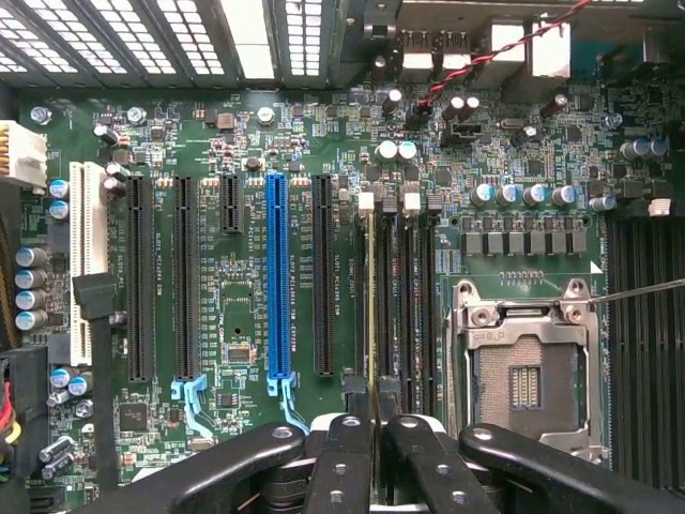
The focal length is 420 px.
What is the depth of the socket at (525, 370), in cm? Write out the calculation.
True span ~ 7.0 cm
Edges: (459, 372), (599, 368)
Span in the image = sqrt((599 - 459)**2 + (372 - 368)**2) = 140 px
Depth = focal length * true span / span in the image = 420 * 7.0 / 140 = 21.0 cm
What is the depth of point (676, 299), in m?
0.206
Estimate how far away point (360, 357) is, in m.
0.196
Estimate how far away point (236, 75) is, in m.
0.184
